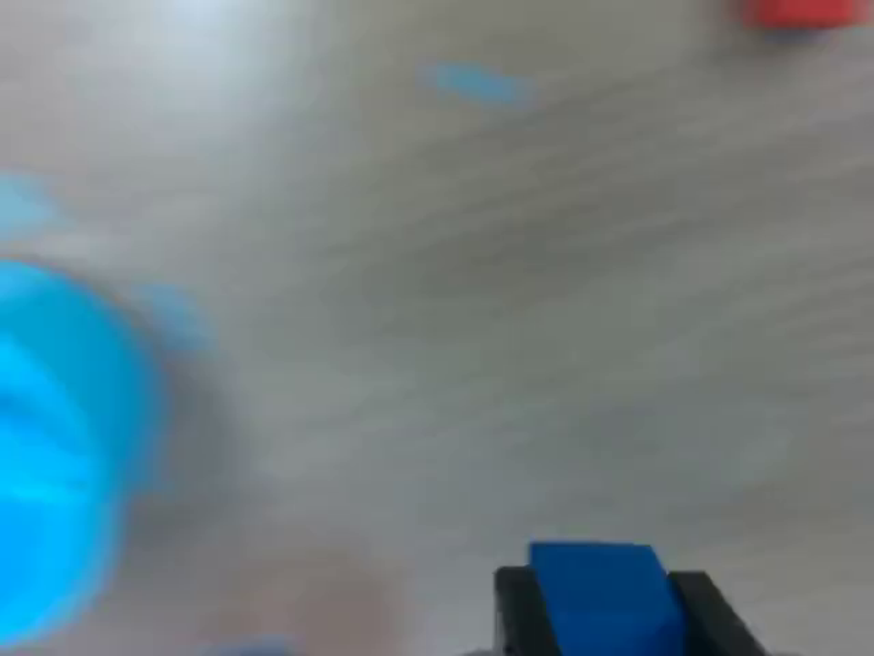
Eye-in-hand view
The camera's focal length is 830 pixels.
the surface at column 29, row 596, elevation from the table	6.1 centimetres
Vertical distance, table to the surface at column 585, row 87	0.0 centimetres
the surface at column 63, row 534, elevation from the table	2.7 centimetres
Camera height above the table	26.2 centimetres
